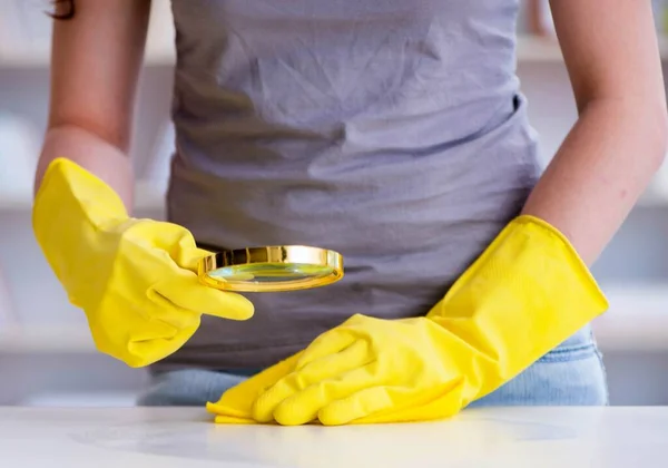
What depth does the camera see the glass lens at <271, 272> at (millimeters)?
Around 1063 mm.

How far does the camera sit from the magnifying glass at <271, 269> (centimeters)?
I'd estimate 104.7 cm.

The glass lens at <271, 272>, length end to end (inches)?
Probably 3.5 in.

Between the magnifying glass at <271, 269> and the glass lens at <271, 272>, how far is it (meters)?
Estimated: 0.016 m.

